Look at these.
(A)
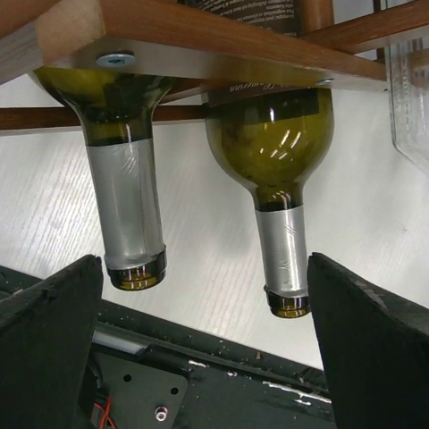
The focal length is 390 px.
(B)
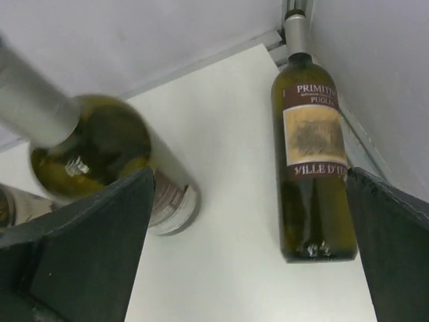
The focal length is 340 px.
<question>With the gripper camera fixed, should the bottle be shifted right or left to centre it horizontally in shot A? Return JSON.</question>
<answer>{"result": "right"}</answer>
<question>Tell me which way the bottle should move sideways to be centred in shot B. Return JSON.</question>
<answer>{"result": "left"}</answer>
